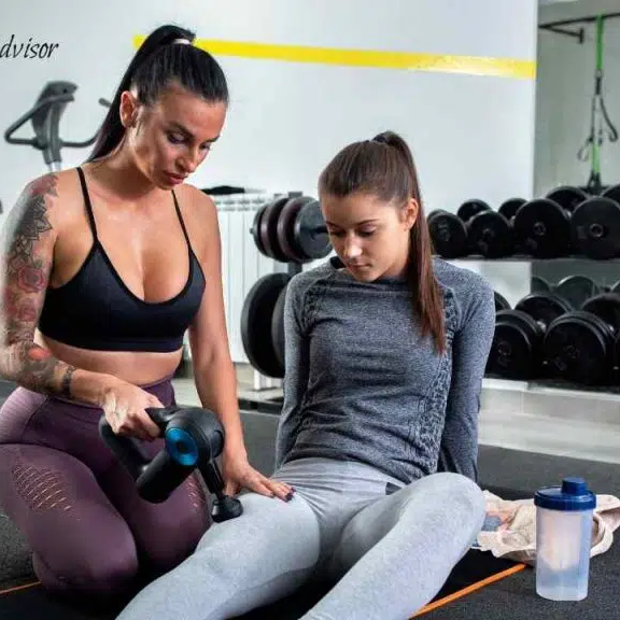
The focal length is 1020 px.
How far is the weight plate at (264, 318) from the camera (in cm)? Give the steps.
Opposite edges: (271, 273), (264, 376)
True size: about 37.1 cm
Size in pixels = sqrt((271 - 264)^2 + (376 - 273)^2) = 103 px
Depth = focal length * true size / size in pixels = 1020 * 37.1 / 103 = 367.4 cm
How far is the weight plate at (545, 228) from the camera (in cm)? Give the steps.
Opposite edges: (541, 198), (541, 258)
True size: about 22.4 cm
Size in pixels = 258 - 198 = 60 px
Depth = focal length * true size / size in pixels = 1020 * 22.4 / 60 = 380.8 cm
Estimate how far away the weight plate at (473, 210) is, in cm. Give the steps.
Opposite edges: (458, 216), (485, 202)
True size: about 14.4 cm
Size in pixels = sqrt((485 - 458)^2 + (216 - 202)^2) = 30 px
Depth = focal length * true size / size in pixels = 1020 * 14.4 / 30 = 489.6 cm
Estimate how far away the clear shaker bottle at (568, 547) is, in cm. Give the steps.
Opposite edges: (565, 478), (565, 602)
True size: about 22.2 cm
Size in pixels = 602 - 478 = 124 px
Depth = focal length * true size / size in pixels = 1020 * 22.2 / 124 = 182.6 cm
